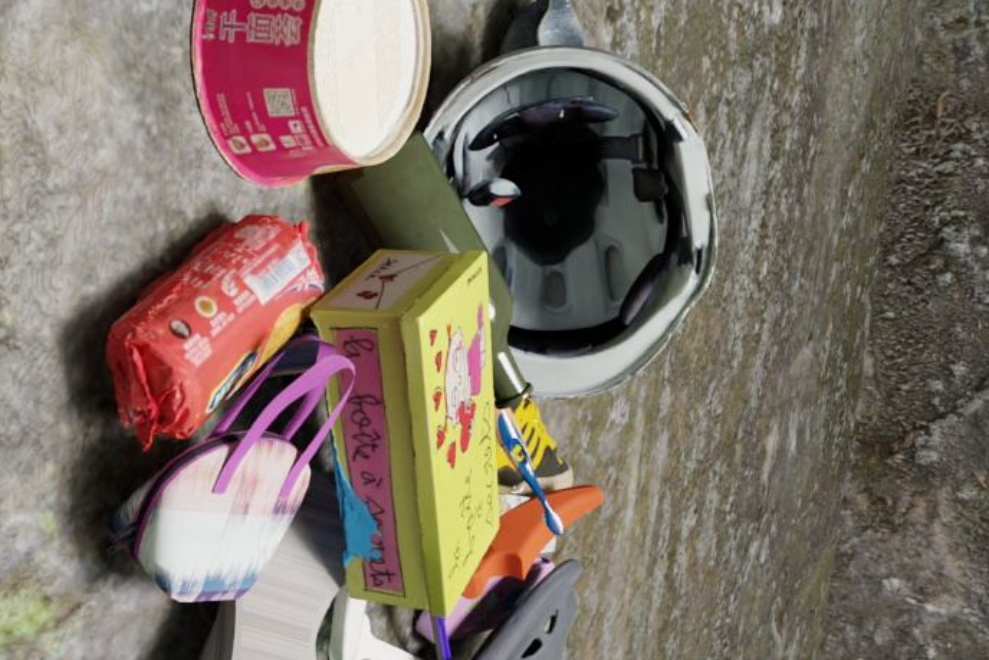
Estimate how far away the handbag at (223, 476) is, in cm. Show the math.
Edges: (143, 570), (352, 364)
True size ~ 17.6 cm
Apparent size = sqrt((352 - 143)**2 + (570 - 364)**2) = 293 px
Focal length ~ 1320 px
Distance from the camera = focal length * true size / apparent size = 1320 * 17.6 / 293 = 79.3 cm
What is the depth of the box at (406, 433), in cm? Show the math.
Edges: (397, 250), (420, 609)
True size ~ 24.1 cm
Apparent size = sqrt((420 - 397)**2 + (609 - 250)**2) = 360 px
Distance from the camera = focal length * true size / apparent size = 1320 * 24.1 / 360 = 88.4 cm
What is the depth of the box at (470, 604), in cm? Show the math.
Edges: (530, 496), (428, 643)
True size ~ 16.8 cm
Apparent size = sqrt((530 - 428)**2 + (643 - 496)**2) = 179 px
Distance from the camera = focal length * true size / apparent size = 1320 * 16.8 / 179 = 123.9 cm
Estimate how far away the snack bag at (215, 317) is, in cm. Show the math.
Edges: (118, 413), (308, 226)
True size ~ 16.0 cm
Apparent size = sqrt((308 - 118)**2 + (413 - 226)**2) = 267 px
Distance from the camera = focal length * true size / apparent size = 1320 * 16.0 / 267 = 79.1 cm
